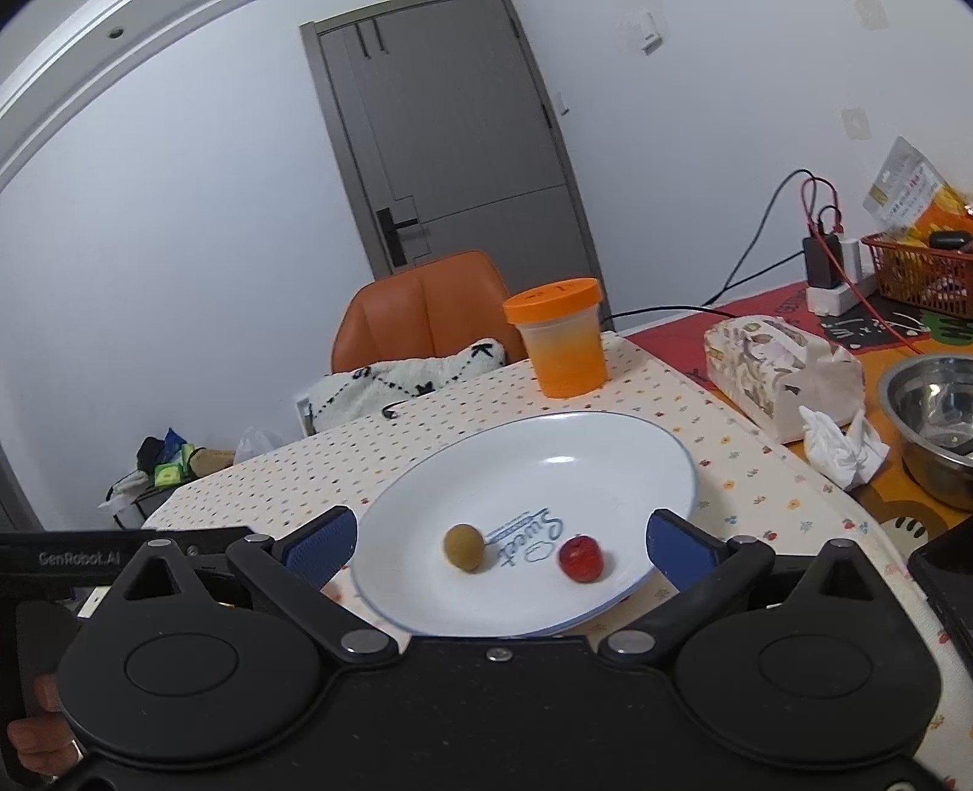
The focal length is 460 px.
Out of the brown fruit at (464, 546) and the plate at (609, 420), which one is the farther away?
The plate.

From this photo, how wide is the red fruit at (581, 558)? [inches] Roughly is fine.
1 inch.

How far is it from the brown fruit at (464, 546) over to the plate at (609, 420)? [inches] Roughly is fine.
5 inches.

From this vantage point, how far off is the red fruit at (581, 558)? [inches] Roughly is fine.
9 inches.

